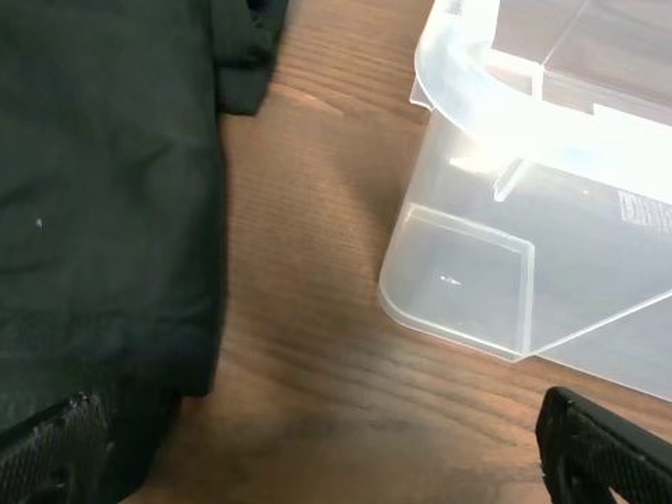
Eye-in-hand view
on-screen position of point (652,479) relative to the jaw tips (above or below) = below
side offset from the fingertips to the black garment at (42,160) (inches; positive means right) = -5.6
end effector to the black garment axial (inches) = 6.6
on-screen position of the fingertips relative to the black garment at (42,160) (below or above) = below
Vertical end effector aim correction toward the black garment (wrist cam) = up
